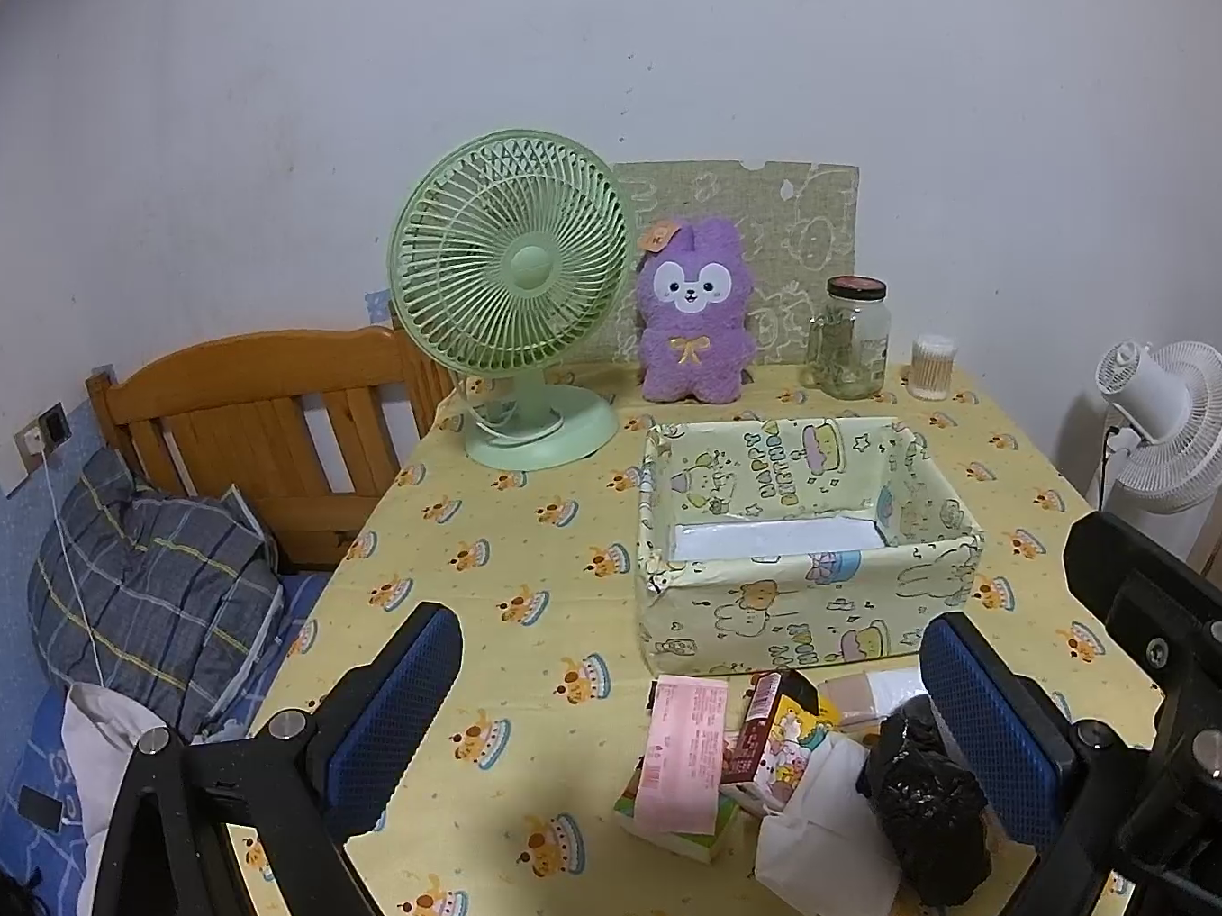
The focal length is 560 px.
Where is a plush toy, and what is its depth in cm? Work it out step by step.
Pixel: (693, 289)
Edge pixels: (641, 312), (745, 309)
Size in the image = √((745 - 641)² + (312 - 309)²) = 104 px
Physical size ≈ 12.3 cm
Distance from the camera = focal length · physical size / size in the image = 560 · 12.3 / 104 = 66.2 cm
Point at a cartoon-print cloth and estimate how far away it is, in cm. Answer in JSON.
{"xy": [499, 862], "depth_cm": 21.4}
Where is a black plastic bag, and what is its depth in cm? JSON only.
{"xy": [924, 797], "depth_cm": 19.5}
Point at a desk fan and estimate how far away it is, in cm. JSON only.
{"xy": [509, 257], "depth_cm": 39.9}
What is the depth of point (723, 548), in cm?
41.7
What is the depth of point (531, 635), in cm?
35.8
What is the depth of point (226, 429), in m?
0.733
